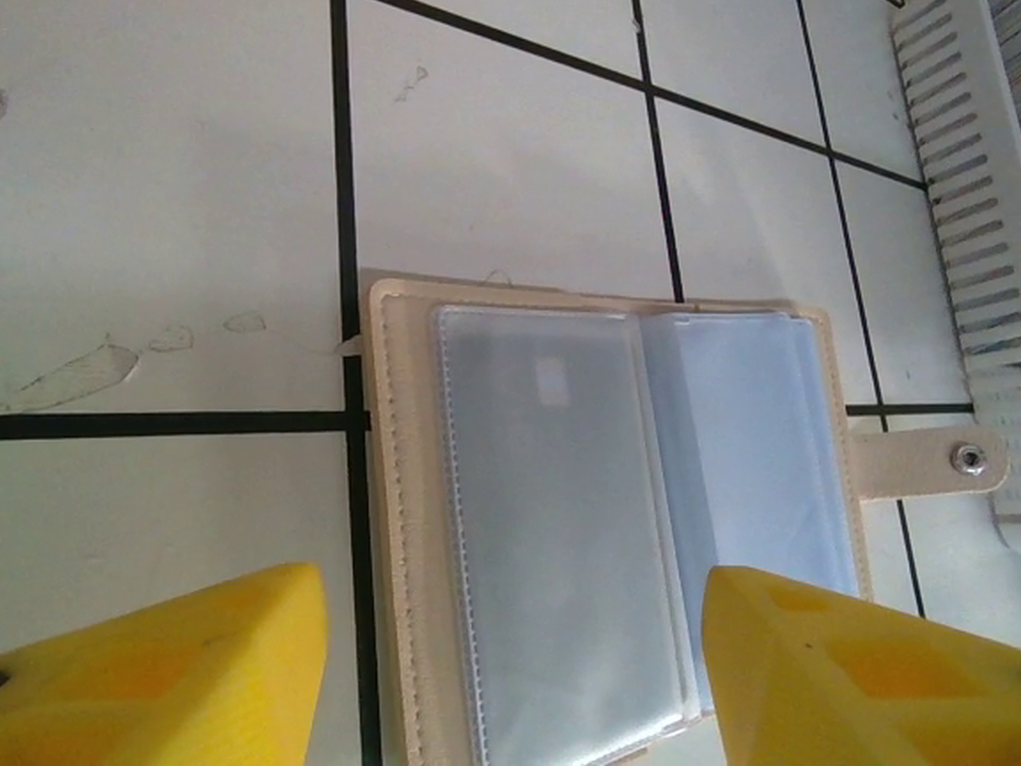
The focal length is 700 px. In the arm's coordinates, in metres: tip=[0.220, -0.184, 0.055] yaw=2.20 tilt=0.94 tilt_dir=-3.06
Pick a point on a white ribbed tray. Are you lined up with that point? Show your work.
White ribbed tray: at (1004, 286)
Spot straight below the gripper: (363, 587)
Gap right in the picture: about 0.255 m
Gap up in the picture: about 0.109 m
Picture right, in the arm's axes = (cos(yaw), sin(yaw)) = (cos(2.20), sin(2.20)) = (-0.589, 0.808)
Picture up, in the arm's axes = (-sin(yaw), cos(yaw)) = (-0.808, -0.589)
Move = gap right * picture right + gap up * picture up = 0.255 * (-0.589, 0.808) + 0.109 * (-0.808, -0.589) = (-0.238, 0.142) m
Goal = tip + move = (0.220, -0.184) + (-0.238, 0.142) = (-0.018, -0.042) m
Length of the move = sqrt((-0.238)^2 + 0.142^2) = 0.277 m
Lined up (within 0.02 m)? 0.277 >= 0.02, so no
